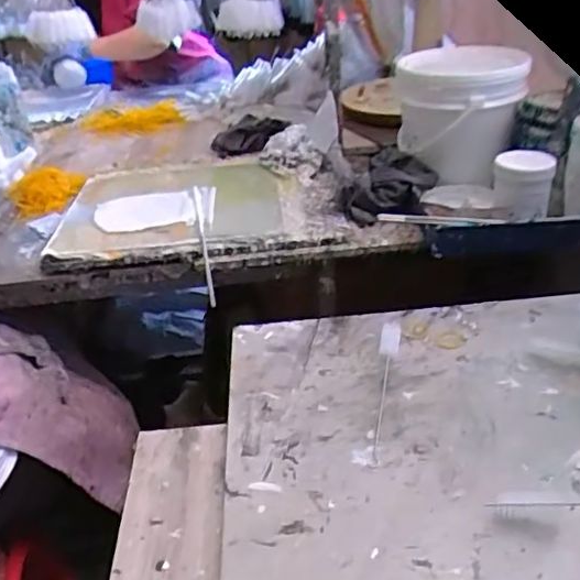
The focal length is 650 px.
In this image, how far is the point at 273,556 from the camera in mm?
462

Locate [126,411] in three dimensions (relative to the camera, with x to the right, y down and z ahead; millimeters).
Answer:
(-268, 198, 1053)

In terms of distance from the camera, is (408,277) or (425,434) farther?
(408,277)

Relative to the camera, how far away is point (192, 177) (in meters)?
1.236

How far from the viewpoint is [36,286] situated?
3.076ft

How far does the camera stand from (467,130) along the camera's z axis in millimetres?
1001

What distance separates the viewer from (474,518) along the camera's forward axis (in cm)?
47.4

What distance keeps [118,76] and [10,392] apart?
73.47 inches

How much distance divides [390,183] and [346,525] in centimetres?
63.2

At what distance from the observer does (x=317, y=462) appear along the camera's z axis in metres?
0.535

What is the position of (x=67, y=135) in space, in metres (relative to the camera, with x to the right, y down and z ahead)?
(-0.561, -0.388, 1.633)

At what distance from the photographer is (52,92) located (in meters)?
2.096

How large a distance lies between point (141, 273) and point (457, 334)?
1.566 ft

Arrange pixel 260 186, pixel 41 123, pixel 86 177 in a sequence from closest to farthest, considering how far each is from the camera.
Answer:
pixel 260 186, pixel 86 177, pixel 41 123

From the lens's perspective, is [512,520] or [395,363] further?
[395,363]

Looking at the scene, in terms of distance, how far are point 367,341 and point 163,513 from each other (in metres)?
0.276

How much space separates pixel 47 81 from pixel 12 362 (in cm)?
145.8

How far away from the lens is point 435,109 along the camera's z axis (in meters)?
0.997

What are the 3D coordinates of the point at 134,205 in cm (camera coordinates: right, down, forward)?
(-25.8, -14.1, 107.6)

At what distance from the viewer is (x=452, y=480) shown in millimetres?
510

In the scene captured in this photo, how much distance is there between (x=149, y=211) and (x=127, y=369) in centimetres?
80.6

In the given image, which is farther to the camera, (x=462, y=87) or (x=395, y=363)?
(x=462, y=87)

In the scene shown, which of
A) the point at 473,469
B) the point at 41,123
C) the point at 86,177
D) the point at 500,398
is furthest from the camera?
the point at 41,123
